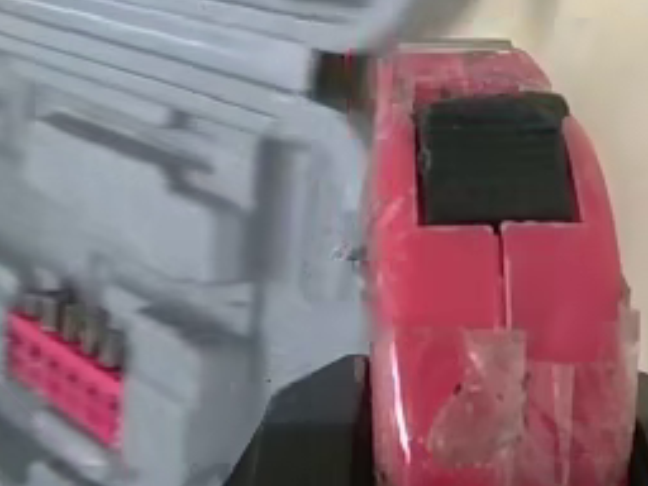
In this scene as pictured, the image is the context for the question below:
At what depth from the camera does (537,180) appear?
7.2cm

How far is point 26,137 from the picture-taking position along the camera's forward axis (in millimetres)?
235

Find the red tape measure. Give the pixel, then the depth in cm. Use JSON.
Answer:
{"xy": [494, 305], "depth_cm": 6.7}

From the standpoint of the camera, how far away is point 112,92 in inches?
7.59

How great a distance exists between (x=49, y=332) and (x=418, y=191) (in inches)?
6.55

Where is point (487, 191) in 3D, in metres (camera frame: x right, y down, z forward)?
(0.012, -0.004, 0.072)

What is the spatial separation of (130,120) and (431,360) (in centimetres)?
13.8

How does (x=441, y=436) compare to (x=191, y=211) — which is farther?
(x=191, y=211)

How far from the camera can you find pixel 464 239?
6.9 cm

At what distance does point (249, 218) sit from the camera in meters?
0.181

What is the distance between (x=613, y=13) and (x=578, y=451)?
8.7 centimetres

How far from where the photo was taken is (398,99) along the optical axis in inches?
3.35

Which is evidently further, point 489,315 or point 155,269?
point 155,269

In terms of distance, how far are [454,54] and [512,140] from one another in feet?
0.066

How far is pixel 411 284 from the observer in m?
0.069

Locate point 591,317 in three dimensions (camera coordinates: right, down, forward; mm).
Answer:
(18, 5, 66)

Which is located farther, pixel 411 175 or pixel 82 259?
pixel 82 259

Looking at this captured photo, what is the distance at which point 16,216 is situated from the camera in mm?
243
